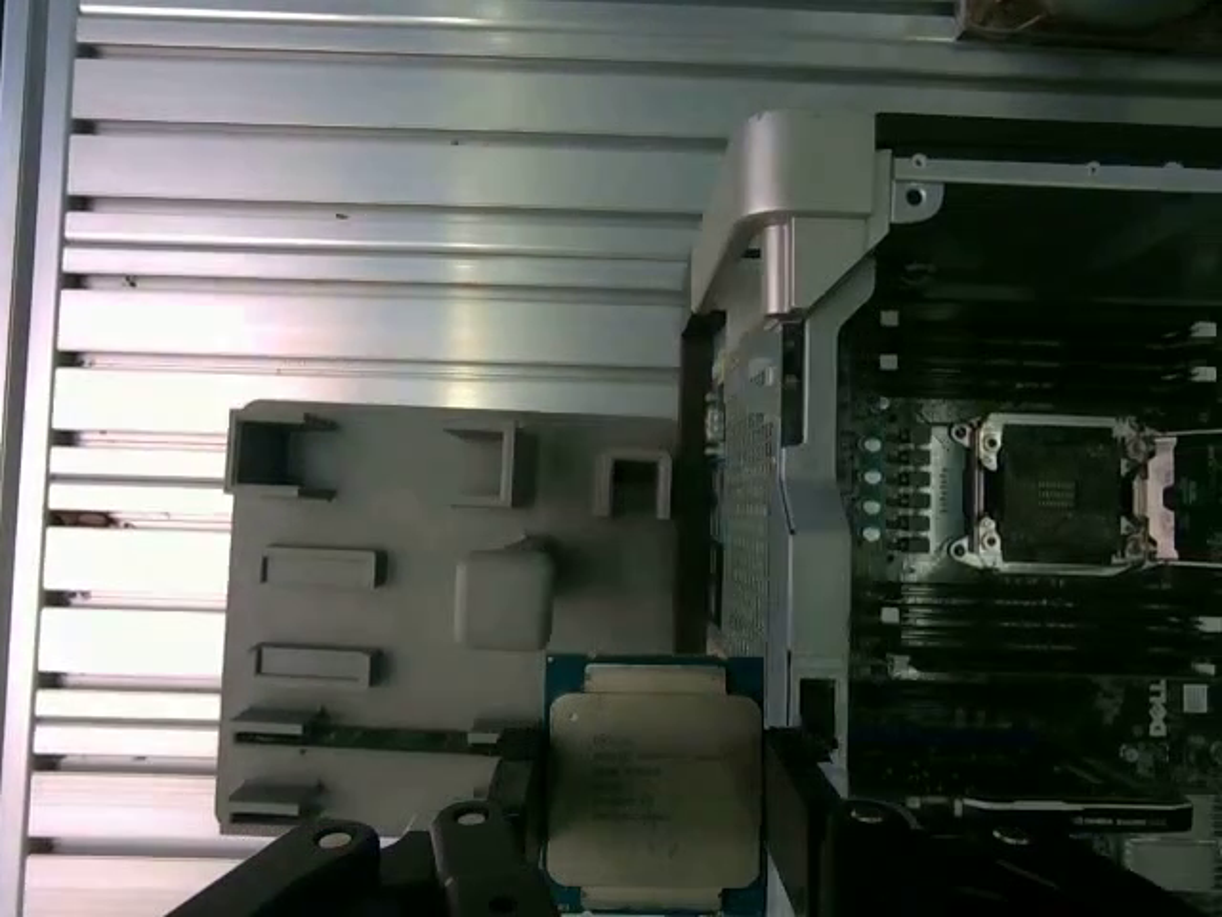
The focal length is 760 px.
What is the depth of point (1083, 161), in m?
0.212
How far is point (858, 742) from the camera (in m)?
0.350
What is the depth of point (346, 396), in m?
0.375
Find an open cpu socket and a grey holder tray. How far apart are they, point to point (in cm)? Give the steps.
Open cpu socket: pixel (1054, 491), depth ≈ 35.6 cm
Grey holder tray: pixel (384, 612), depth ≈ 36.4 cm
Difference in the image plane ≈ 32.6 cm
Depth difference = 36.4 − 35.6 = 0.8 cm
Distance = √(difference in the image plane² + depth difference²) = √(32.6² + 0.8²) = 32.6 cm
